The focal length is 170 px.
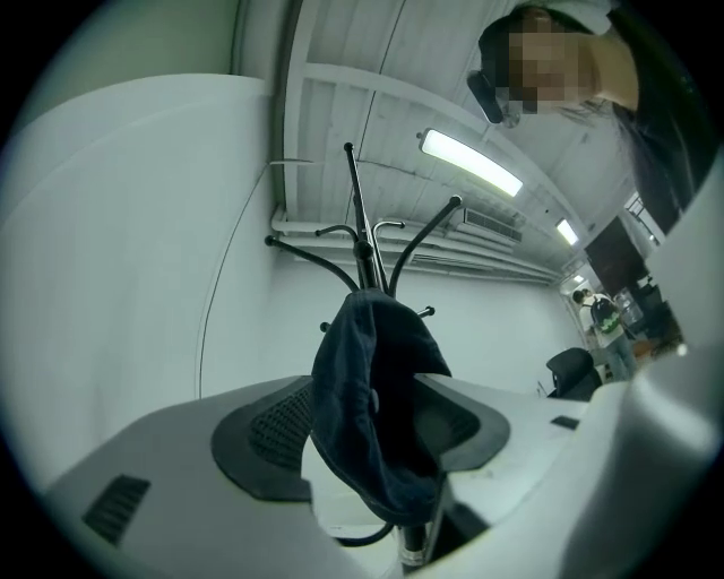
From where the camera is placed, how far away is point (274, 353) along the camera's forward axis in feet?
4.108

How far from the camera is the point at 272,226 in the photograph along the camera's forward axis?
4.762 ft

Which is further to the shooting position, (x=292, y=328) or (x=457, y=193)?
(x=457, y=193)

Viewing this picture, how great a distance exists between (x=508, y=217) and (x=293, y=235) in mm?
2911

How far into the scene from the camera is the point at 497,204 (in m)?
1.775

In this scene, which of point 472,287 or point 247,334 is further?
point 472,287

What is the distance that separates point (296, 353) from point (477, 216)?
2456 mm

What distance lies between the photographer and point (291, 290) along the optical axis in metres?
1.594

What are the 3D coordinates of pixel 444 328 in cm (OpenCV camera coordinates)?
(89.8, 42.2, 176.4)

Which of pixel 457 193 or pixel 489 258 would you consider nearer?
pixel 457 193

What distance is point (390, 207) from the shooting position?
1.785 metres

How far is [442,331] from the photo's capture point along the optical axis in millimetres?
1737

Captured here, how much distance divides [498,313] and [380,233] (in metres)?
2.099

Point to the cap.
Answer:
(372, 396)

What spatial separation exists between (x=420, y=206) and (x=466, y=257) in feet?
3.150

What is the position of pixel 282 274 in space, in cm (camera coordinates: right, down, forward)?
(-82.7, -16.8, 165.5)

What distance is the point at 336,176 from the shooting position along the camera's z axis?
142.6 centimetres

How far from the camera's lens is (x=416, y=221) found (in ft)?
6.470
